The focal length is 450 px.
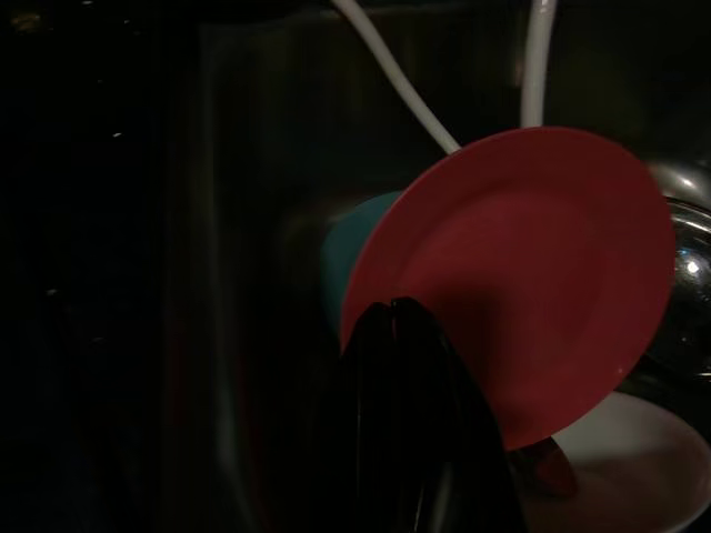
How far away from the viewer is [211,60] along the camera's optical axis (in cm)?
25.2

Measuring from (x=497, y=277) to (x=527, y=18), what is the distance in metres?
0.185

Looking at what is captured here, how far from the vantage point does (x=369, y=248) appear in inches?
7.56

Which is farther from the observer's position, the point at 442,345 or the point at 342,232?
the point at 342,232

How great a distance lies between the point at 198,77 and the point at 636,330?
0.278m

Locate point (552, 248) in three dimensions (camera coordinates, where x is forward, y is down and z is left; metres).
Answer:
(0.237, -0.007, -0.102)

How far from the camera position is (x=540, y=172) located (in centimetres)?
21.4

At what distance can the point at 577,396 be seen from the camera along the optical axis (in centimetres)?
26.4

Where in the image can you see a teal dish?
[349, 254]

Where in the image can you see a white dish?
[633,466]

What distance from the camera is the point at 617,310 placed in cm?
26.0

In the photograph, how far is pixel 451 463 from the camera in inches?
2.62

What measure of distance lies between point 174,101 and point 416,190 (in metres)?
0.117

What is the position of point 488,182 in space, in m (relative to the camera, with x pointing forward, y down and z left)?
(0.211, -0.036, -0.060)

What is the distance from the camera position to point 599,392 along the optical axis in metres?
0.263

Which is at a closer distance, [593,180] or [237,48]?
[593,180]

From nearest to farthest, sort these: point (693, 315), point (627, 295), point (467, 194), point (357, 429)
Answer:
point (357, 429) < point (467, 194) < point (627, 295) < point (693, 315)

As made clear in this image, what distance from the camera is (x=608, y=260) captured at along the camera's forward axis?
9.83 inches

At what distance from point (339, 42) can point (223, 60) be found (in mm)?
76
